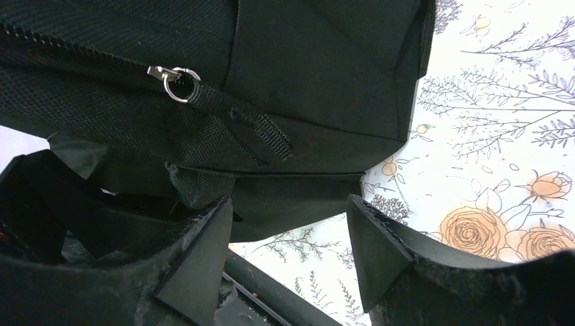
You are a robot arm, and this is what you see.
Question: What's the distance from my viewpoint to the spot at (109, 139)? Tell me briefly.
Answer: Depth: 10.7 cm.

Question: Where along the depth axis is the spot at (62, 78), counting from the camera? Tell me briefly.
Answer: 8.6 cm from the camera.

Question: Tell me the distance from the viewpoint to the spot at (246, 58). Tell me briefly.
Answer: Estimated at 12.4 cm.

